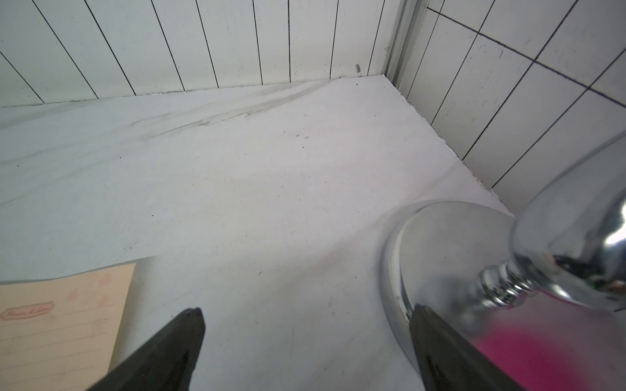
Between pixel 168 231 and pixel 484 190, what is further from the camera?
pixel 484 190

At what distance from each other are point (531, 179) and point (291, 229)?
267 millimetres

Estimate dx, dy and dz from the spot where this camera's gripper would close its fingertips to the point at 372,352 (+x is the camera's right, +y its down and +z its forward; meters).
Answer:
(0.044, 0.048, 0.052)

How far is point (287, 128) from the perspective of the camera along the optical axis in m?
0.304

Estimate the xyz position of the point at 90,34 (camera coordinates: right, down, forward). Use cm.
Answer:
(-29.7, -20.7, 30.1)

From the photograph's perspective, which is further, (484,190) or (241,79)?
(241,79)

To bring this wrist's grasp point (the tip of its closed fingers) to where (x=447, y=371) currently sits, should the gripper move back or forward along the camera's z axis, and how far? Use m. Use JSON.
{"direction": "back", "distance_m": 0.021}

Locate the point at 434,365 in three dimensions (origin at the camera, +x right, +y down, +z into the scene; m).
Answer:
(0.047, 0.058, 0.080)

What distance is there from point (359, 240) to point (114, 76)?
1.405ft

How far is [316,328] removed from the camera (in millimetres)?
155

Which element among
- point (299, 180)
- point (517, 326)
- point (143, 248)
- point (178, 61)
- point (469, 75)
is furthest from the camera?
point (178, 61)

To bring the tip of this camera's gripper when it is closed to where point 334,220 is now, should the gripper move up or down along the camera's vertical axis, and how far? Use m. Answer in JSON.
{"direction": "up", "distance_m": 0.028}

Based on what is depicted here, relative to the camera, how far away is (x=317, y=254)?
0.189 metres

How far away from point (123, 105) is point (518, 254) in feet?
1.535

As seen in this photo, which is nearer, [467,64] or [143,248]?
[143,248]

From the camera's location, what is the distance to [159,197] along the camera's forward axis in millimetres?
221

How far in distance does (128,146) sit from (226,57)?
7.90 inches

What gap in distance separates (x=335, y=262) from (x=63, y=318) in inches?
7.82

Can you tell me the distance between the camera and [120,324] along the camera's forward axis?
151mm

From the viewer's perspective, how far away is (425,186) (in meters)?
0.247

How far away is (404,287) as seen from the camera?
15.4 centimetres

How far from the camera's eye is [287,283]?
173mm

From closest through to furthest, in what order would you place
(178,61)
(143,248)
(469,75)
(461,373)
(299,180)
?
(461,373) < (143,248) < (299,180) < (469,75) < (178,61)

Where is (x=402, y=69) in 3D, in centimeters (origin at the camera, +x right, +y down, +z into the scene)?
(18.7, -22.7, 42.6)

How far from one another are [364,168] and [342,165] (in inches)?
0.99

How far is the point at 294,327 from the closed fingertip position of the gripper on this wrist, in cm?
7.0

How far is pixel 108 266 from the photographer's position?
17.7cm
